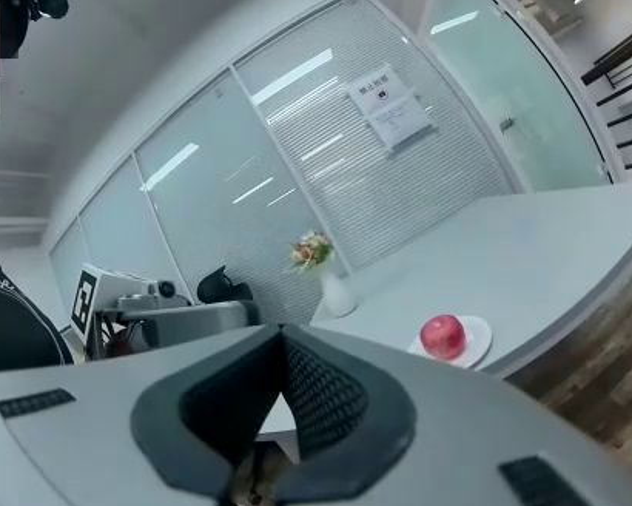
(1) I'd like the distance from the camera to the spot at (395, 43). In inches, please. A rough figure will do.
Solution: Roughly 43in
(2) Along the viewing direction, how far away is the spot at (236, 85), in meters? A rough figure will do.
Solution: Roughly 1.31m
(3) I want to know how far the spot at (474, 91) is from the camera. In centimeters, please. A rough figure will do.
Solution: Roughly 111cm
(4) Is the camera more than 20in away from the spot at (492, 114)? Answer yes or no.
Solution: Yes
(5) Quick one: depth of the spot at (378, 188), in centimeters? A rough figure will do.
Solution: Roughly 130cm
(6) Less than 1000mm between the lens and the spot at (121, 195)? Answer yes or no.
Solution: No
